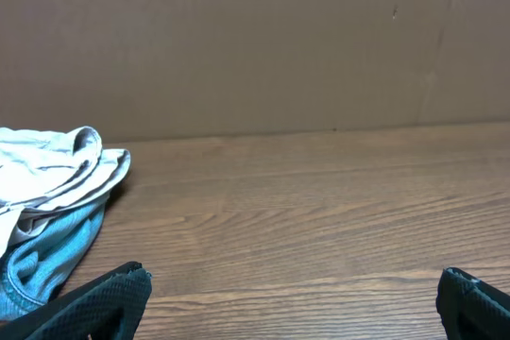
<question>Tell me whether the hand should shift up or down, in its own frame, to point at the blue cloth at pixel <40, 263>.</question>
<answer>down</answer>
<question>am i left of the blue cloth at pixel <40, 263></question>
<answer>No</answer>
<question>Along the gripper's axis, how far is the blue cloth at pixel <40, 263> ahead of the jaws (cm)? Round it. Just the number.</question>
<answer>14</answer>
